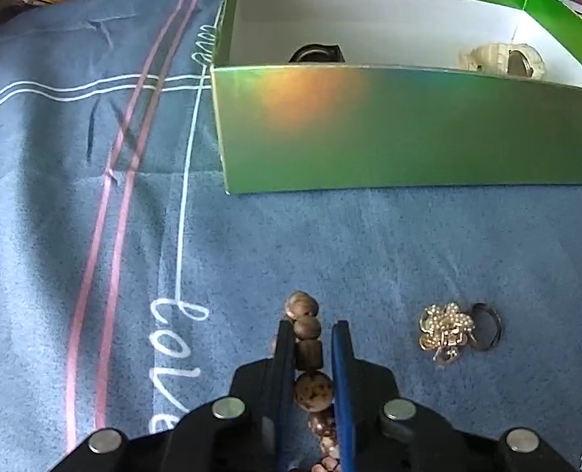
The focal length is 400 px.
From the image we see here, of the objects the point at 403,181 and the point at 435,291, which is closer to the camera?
the point at 435,291

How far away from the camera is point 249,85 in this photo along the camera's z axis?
14.6 centimetres

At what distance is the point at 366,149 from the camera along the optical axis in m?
0.179

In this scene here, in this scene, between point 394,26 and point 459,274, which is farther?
point 394,26

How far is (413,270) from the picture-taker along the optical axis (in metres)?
0.177

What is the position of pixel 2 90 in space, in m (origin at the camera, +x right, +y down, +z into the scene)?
(-0.253, -0.125, 0.266)

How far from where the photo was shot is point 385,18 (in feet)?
1.017

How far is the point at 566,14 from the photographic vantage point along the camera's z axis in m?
0.241

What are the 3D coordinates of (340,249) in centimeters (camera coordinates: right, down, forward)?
(2.3, 0.6, 18.3)

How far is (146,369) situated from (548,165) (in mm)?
230

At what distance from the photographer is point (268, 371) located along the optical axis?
0.309ft

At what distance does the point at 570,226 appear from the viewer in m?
0.193

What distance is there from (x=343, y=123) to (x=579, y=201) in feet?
0.544

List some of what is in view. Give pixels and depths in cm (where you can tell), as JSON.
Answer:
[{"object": "gold brooch", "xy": [444, 332], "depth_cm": 14.6}, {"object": "brown wooden bead bracelet", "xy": [311, 391]}, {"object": "green box", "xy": [428, 131], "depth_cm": 17.0}, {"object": "dark ring", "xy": [487, 332]}]

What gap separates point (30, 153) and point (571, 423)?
33.1 cm

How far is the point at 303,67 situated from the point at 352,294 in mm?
95

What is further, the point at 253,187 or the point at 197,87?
the point at 197,87

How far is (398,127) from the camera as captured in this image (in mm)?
168
